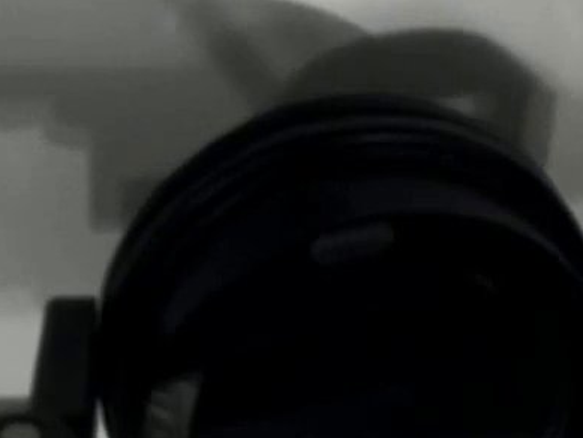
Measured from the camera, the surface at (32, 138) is 18.4 cm away.
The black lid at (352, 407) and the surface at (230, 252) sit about 2.8 cm from each other.
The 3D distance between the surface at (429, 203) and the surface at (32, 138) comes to 7.2 cm.
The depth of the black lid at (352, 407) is 15.4 cm.
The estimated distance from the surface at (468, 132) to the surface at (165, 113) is 5.3 cm.
